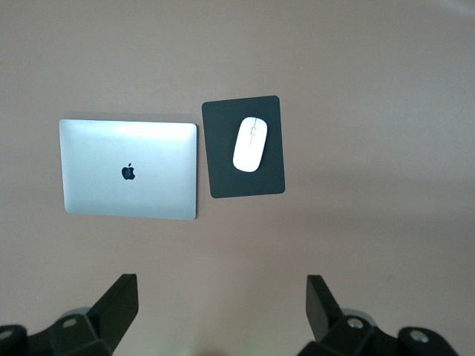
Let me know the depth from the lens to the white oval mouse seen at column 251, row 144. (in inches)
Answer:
Looks like 23.4 in.
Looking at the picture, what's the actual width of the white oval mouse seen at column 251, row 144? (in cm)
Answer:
5.8 cm wide.
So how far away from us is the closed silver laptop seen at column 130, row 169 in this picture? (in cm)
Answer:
The closed silver laptop seen at column 130, row 169 sits about 63.1 cm away.
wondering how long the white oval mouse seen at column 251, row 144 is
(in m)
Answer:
0.112 m end to end.
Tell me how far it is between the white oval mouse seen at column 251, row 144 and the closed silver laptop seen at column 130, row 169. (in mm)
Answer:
I get 271 mm.
